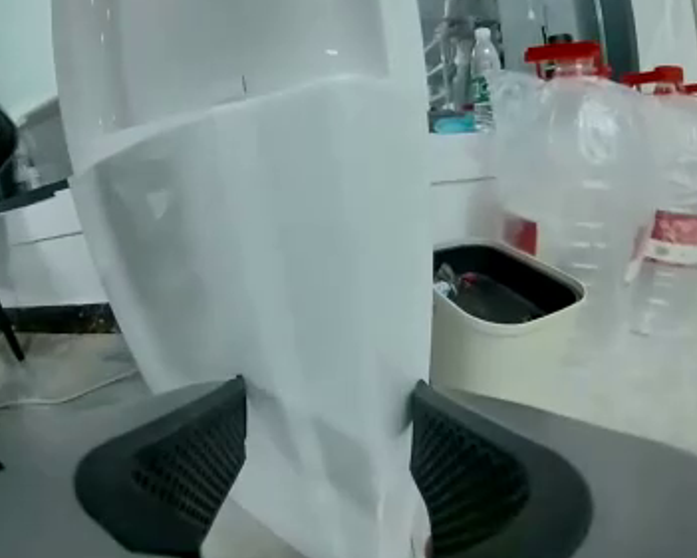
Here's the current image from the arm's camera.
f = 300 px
Q: Determine whether pixel (578,78) is positioned farther from the camera than pixel (94,143).
A: Yes.
Q: Q: distance between pixel (578,78) and pixel (491,24)? Answer in cm.
A: 99.8
Q: Who's farther from the camera here, pixel (574,124) or pixel (443,181)?
A: pixel (443,181)
Q: Checking: how far is pixel (477,177) from my camera right now? Answer in cm.
A: 55.2
